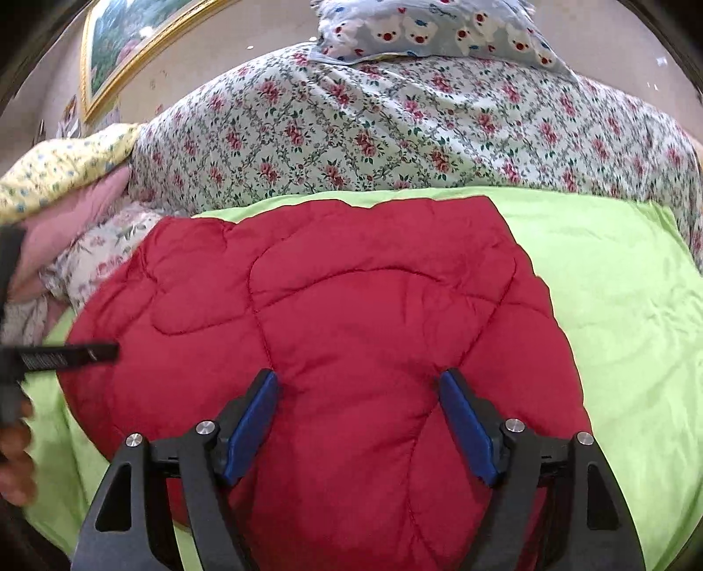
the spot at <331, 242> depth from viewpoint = 193 mm
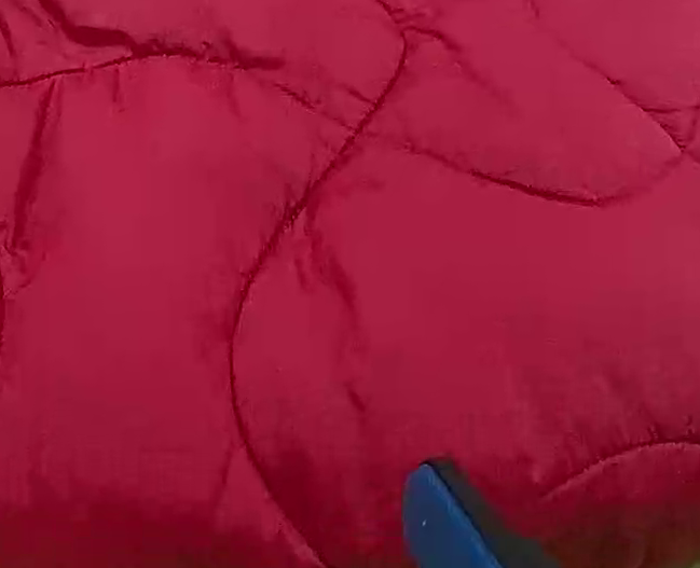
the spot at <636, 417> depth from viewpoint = 163 mm
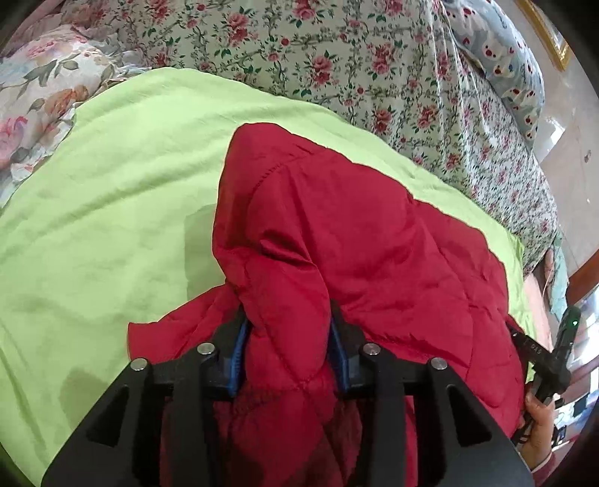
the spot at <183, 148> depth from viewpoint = 214 mm
